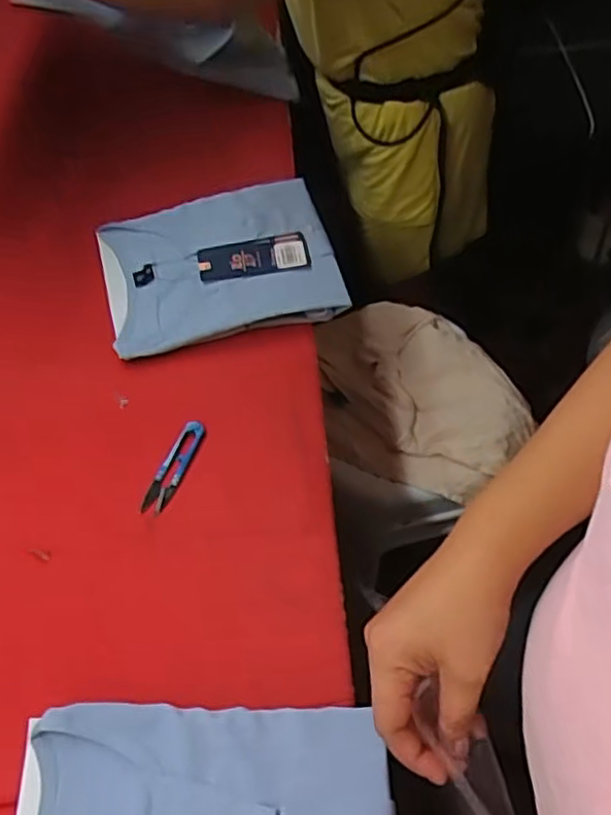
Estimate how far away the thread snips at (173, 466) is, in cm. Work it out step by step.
Edges: (198, 420), (145, 513)
True span ≈ 10.1 cm
Span in pixels = √((198 − 145)² + (513 − 420)²) = 107 px
Focal length ≈ 690 px
Depth = focal length × true span / span in pixels = 690 × 10.1 / 107 = 65.1 cm
